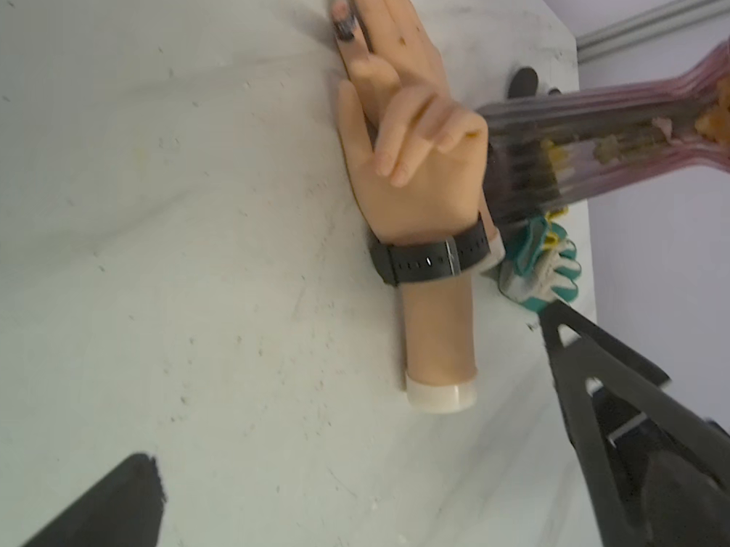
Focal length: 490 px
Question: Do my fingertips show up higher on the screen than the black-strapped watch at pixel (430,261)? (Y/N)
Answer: N.

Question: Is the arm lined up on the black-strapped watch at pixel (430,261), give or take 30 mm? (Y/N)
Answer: N.

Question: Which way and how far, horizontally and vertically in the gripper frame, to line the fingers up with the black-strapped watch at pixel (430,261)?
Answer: Right 14 mm and down 80 mm.

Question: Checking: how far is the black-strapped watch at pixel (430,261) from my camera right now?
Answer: 306 mm.

